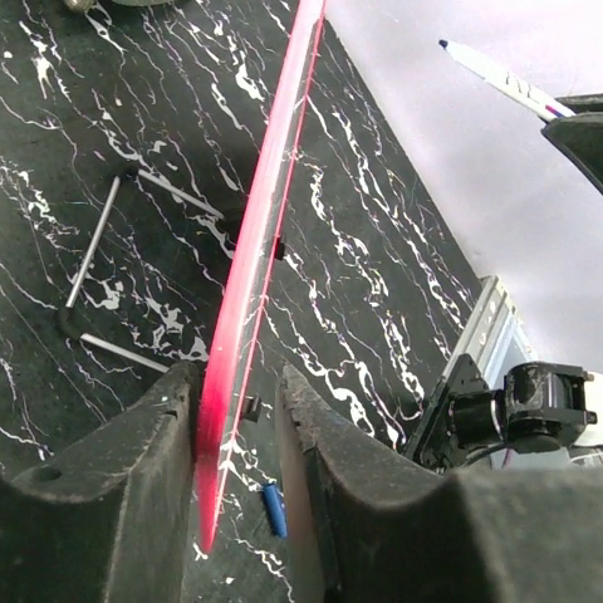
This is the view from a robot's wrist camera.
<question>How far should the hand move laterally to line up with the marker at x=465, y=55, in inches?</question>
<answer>4.7 in to the right.</answer>
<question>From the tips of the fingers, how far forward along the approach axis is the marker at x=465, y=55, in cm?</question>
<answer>19.8 cm.</answer>
